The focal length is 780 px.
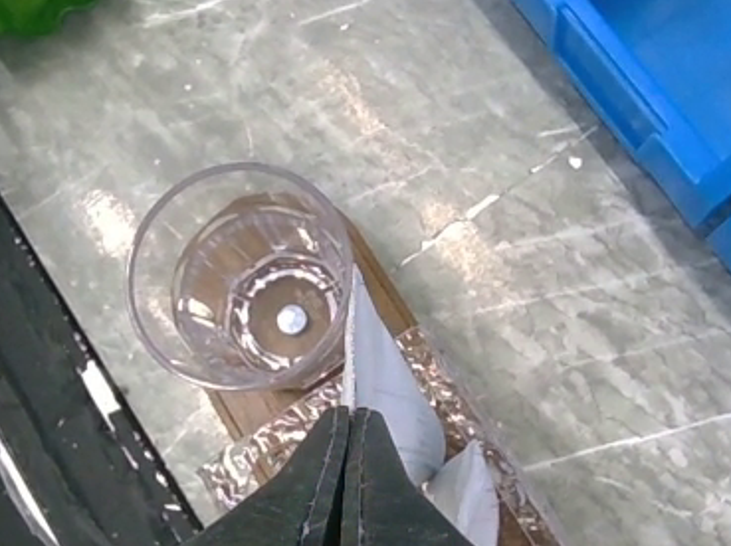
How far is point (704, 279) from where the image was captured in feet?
1.219

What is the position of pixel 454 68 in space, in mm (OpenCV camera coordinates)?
(46, -106, 413)

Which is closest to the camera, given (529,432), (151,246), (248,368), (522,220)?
(151,246)

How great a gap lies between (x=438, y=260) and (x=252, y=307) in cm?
9.6

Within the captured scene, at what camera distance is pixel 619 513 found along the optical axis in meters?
0.351

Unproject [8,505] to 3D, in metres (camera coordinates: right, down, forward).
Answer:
(-0.180, 0.117, 0.385)

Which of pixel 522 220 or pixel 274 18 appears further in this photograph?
pixel 274 18

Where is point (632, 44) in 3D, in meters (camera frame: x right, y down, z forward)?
(0.136, -0.116, 0.401)

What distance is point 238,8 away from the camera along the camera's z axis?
43.8 centimetres

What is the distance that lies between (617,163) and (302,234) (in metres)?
0.163

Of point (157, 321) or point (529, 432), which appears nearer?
point (157, 321)

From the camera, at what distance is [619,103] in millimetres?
352

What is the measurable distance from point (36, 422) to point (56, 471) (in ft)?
0.091

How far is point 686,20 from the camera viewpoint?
0.401 metres

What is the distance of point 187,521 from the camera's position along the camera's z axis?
0.375 m

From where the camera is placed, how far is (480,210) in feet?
1.291

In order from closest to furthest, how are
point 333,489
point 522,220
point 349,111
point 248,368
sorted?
point 333,489 < point 248,368 < point 522,220 < point 349,111

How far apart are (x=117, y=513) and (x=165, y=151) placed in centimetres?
19.0

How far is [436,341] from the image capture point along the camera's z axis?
0.381m

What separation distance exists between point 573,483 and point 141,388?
21.9cm

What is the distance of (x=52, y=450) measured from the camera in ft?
1.283

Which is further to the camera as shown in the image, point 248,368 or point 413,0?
point 413,0

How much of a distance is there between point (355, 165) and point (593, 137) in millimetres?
121
